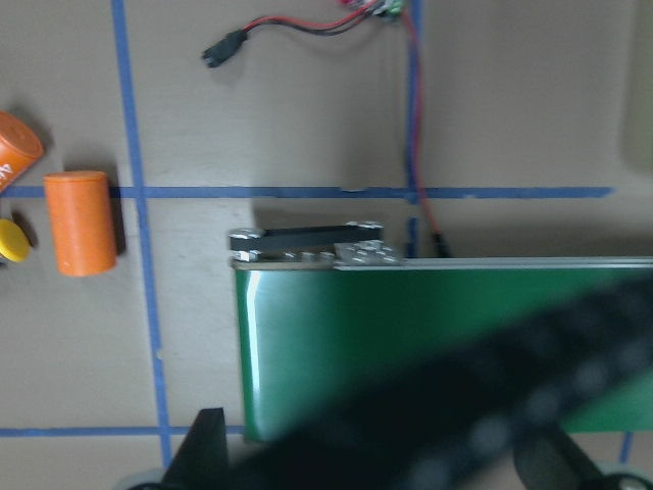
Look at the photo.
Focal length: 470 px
the orange cylinder at (76, 194) up/down from approach axis (gripper frame): Up by 2.9 inches.
the orange cylinder at (76, 194) lateral position vs fingertips: Left by 8.5 inches.
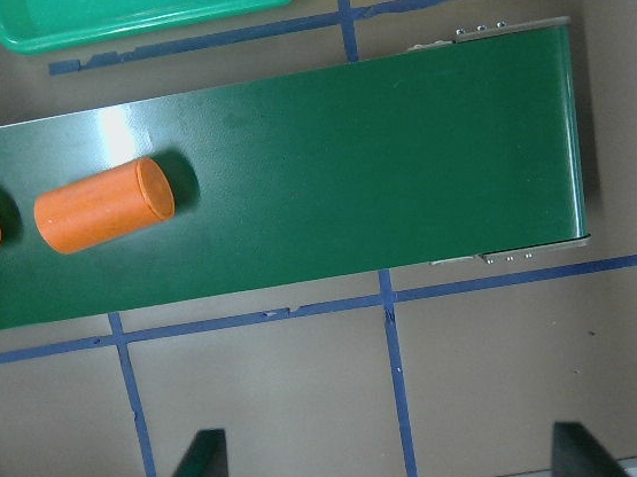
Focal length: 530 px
the orange cylinder at (85, 213) up/down from approach axis (gripper frame): Up by 2.2 inches.
the orange cylinder at (85, 213) lateral position vs fingertips: Left by 7.5 inches.
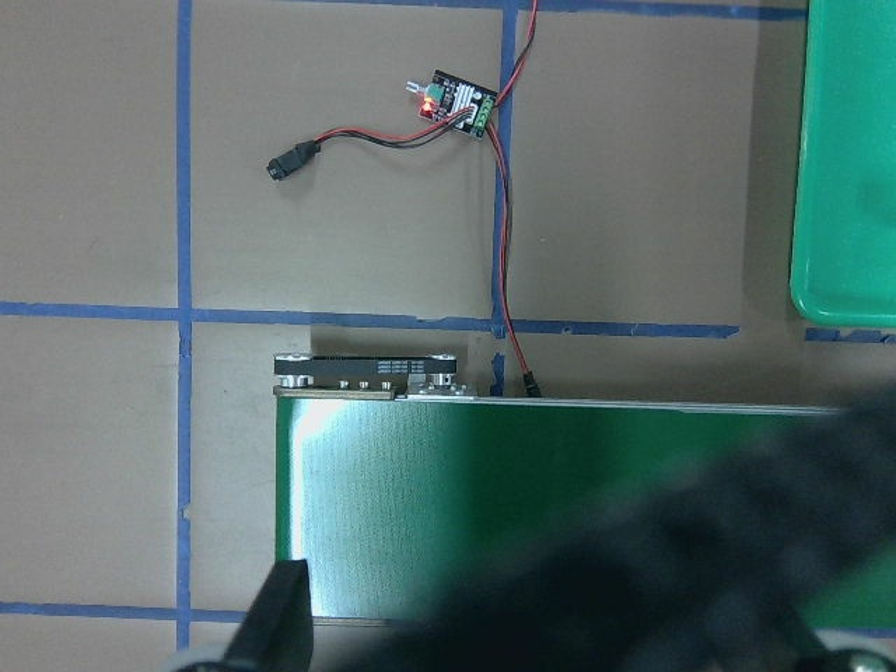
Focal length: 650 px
the circuit board at (450, 94) up/down from approach axis (gripper frame): Up by 7.9 inches.
the circuit board at (450, 94) lateral position vs fingertips: Left by 0.6 inches.
